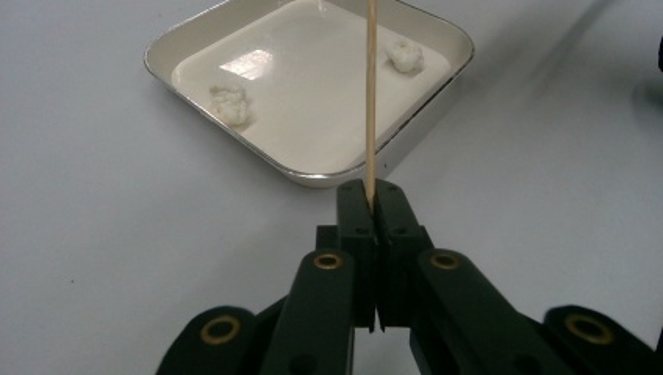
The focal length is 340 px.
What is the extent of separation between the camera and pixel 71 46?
0.221m

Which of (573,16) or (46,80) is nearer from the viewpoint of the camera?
(46,80)

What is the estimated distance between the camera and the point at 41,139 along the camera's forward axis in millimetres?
175

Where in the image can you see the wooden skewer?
(371, 94)

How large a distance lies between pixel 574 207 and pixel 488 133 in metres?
0.055

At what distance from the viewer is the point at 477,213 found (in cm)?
15.6

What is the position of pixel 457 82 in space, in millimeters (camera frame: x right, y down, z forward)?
(77, -65, 208)

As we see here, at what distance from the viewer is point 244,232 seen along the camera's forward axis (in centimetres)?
14.8

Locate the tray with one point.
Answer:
(313, 167)

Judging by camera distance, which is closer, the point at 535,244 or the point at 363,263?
the point at 363,263

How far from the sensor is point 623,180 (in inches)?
6.60

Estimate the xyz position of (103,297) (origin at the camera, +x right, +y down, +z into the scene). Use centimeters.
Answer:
(-8.9, 4.3, 13.1)

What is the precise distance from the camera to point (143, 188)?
0.160 metres

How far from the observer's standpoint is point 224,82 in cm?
20.1

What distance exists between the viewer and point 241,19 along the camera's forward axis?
229 millimetres

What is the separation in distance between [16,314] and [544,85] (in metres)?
0.286

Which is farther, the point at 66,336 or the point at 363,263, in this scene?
the point at 66,336

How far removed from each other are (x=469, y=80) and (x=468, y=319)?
190 millimetres

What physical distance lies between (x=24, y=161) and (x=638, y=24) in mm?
401
